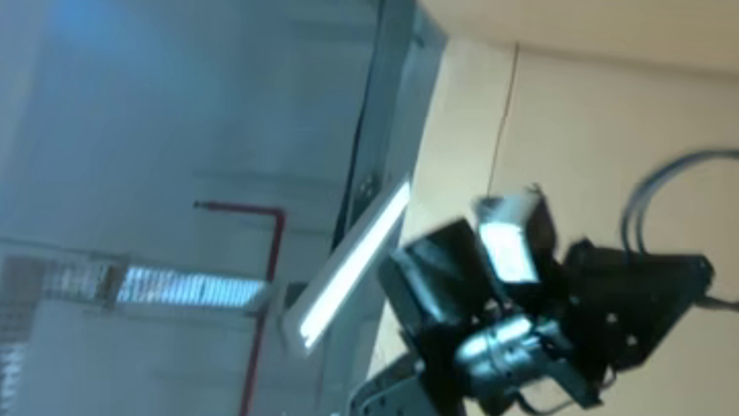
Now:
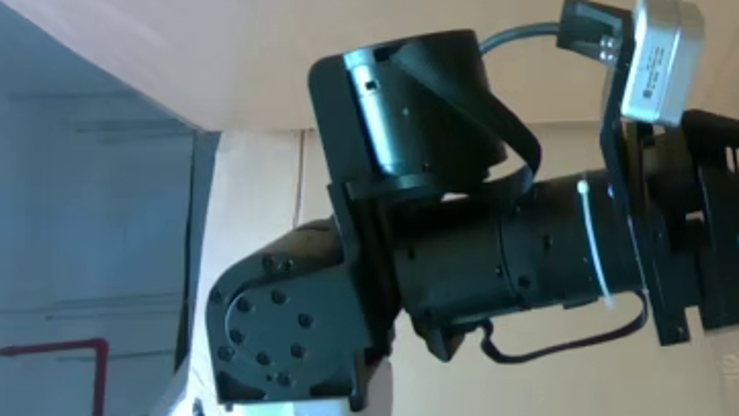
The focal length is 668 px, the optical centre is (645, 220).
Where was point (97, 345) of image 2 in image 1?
[277, 214]
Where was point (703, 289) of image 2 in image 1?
moved
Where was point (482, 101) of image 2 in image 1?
moved
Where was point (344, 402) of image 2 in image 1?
moved
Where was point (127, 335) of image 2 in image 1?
[299, 210]
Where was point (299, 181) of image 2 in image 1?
[509, 93]
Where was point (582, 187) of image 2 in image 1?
moved
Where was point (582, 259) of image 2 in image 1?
moved
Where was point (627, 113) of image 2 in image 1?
moved
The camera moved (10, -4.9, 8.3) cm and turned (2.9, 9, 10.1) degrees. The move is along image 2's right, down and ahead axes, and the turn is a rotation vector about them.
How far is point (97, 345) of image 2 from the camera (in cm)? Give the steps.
In image 1: (277, 214)
Lens distortion: too large to triangulate
Depth by eye: about 301.3 cm
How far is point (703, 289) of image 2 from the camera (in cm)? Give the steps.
In image 1: it moved, so can't triangulate
Depth by eye: about 27.1 cm
